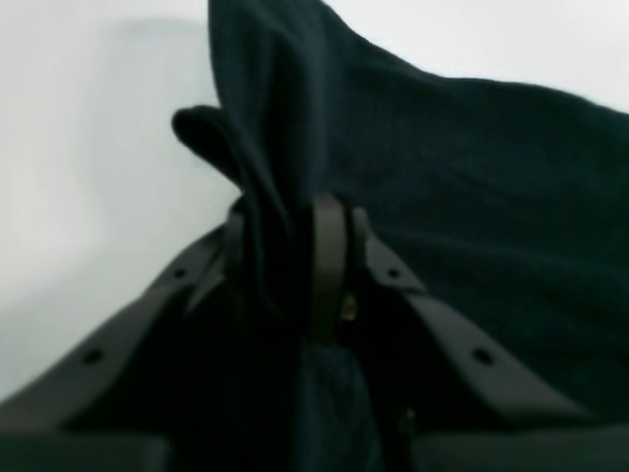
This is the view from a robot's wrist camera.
> What's the camera's distance to the T-shirt seen at column 488, row 196, in centimeters?
approximately 15.8 centimeters
> Which of the surface at column 486, row 32 and the surface at column 143, row 132 is the camera farther from?
the surface at column 486, row 32
> Work out how far the surface at column 58, row 127 is from the camera's viewpoint. Measure in centimeters.
approximately 15.3 centimeters
